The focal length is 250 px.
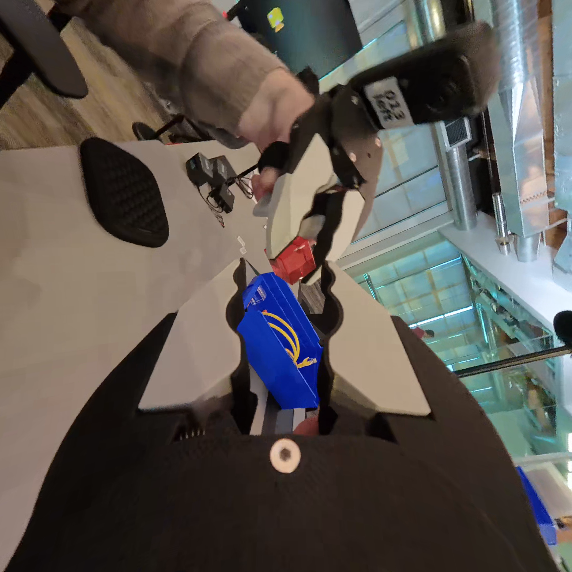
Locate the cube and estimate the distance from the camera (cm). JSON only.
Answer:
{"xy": [293, 262], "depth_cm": 17.1}

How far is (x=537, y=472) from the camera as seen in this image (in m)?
1.128

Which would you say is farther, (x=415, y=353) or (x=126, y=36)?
(x=126, y=36)

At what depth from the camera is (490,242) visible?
3.936m

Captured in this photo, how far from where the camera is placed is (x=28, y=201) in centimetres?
28.7

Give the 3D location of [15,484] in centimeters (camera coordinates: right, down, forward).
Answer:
(-22.2, 16.3, 20.0)

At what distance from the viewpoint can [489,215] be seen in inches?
174.40

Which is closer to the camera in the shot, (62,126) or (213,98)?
(213,98)

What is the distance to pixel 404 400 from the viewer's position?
6.5 cm

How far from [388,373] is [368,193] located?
18.6cm

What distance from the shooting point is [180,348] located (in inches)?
3.05

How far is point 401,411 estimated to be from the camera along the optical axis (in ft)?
0.204

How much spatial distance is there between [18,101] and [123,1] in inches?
56.76

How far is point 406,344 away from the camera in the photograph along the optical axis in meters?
0.081

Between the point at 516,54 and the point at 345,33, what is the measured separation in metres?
1.631

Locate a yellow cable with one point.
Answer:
[289,339]

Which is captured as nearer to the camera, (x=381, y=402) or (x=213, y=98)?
(x=381, y=402)

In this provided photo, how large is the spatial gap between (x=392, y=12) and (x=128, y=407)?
5.522m

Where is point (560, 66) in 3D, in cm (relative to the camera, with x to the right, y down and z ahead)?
(207.5, -165.9, 188.9)
